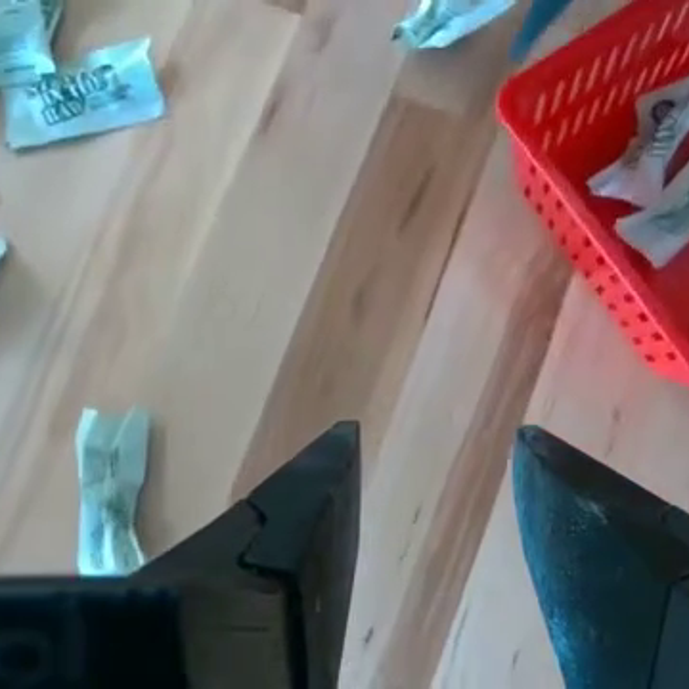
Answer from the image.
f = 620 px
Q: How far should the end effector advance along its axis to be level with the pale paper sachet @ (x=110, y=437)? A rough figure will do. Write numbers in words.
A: ninety-six millimetres
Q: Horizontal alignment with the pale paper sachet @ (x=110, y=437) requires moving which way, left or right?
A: left
